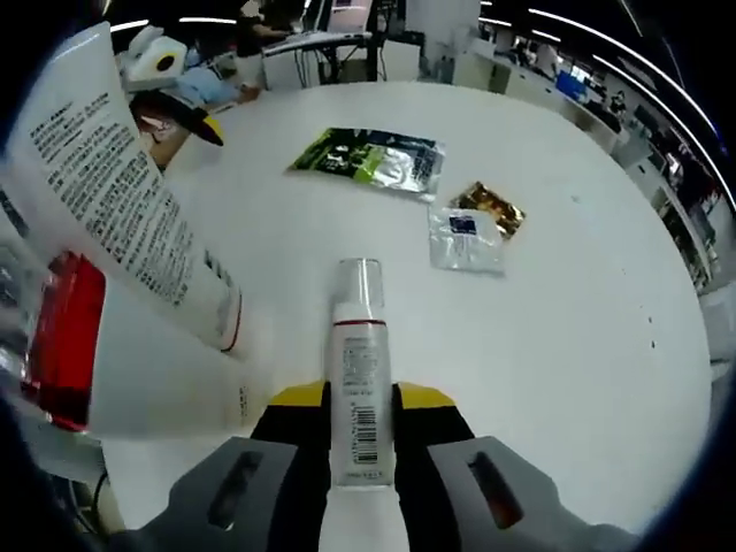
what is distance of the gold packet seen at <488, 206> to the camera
20.6 centimeters.

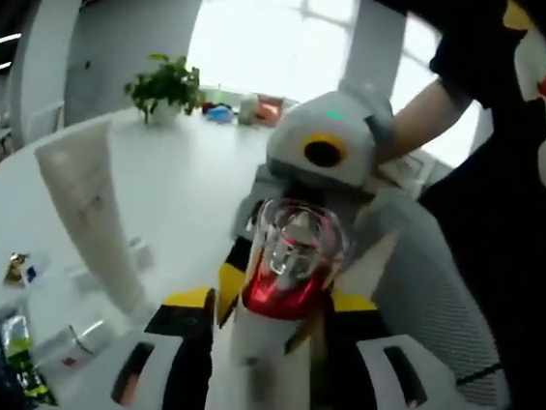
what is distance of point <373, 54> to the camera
167.4 centimeters.

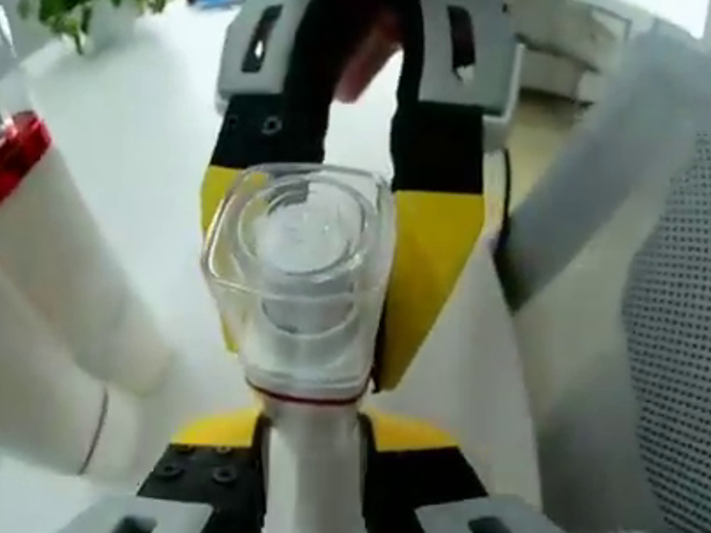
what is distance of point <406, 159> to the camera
8.2 centimeters.

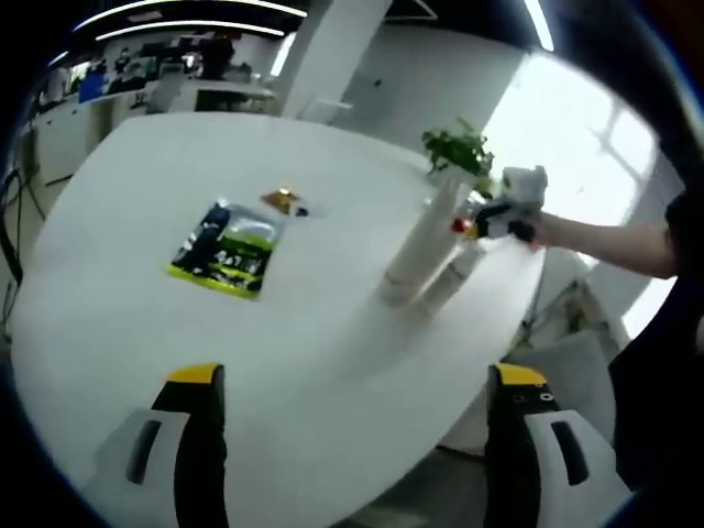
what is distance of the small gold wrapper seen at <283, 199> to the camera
38.6 centimeters.

